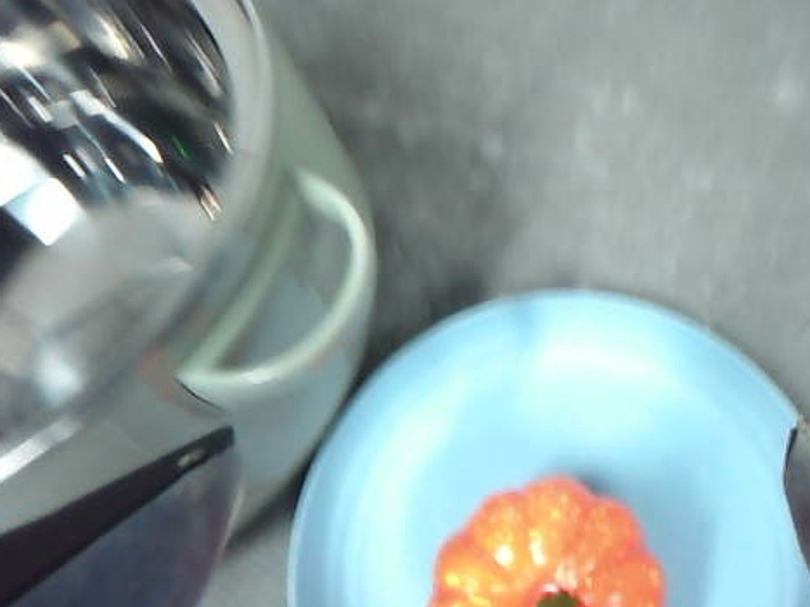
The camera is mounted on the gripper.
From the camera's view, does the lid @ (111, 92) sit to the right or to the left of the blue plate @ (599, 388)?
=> left
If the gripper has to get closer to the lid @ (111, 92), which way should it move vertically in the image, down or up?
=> up
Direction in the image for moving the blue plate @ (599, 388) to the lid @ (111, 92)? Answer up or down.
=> up
